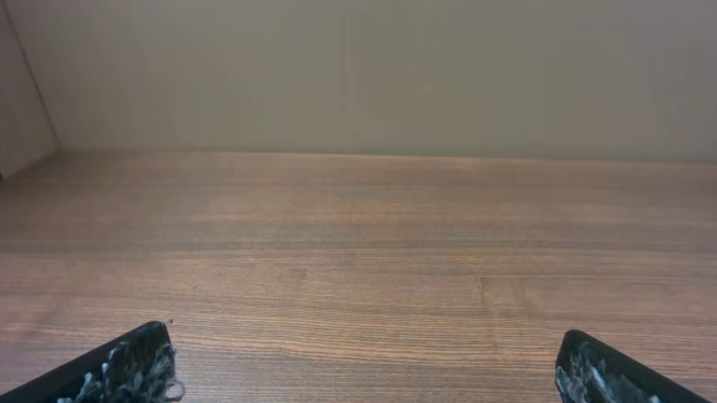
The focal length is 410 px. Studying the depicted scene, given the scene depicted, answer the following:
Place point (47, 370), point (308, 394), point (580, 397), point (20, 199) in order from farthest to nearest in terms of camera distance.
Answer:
1. point (20, 199)
2. point (47, 370)
3. point (308, 394)
4. point (580, 397)

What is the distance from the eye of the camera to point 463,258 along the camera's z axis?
40.0cm

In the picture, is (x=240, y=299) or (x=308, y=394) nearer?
(x=308, y=394)

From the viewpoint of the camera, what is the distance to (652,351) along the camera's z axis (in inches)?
11.64

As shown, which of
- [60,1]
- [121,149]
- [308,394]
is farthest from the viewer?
[121,149]

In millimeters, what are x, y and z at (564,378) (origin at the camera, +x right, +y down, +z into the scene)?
(48, 41, 91)

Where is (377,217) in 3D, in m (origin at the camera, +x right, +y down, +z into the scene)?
(0.023, 0.018, 0.472)

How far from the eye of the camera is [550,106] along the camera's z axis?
0.581m

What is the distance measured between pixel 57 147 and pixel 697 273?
0.886 meters

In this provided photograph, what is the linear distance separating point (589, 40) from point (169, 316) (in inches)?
23.55

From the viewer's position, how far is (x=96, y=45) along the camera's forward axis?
1.961 feet

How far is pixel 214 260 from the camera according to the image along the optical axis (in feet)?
1.330

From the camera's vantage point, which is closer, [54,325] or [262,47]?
[54,325]

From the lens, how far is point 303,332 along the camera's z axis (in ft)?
1.057

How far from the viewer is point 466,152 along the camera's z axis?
0.629m

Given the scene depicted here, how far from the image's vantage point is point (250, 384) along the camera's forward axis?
0.926 ft

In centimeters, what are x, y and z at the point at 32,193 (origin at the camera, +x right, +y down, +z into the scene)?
(-42.8, -1.1, 53.8)

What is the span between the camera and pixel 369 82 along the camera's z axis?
58.9 centimetres

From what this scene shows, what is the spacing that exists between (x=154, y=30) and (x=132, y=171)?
20.4 cm

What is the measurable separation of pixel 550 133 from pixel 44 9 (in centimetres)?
75.5

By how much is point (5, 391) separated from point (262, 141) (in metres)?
0.441

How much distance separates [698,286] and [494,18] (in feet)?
1.278

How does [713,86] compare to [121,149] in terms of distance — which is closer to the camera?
[713,86]
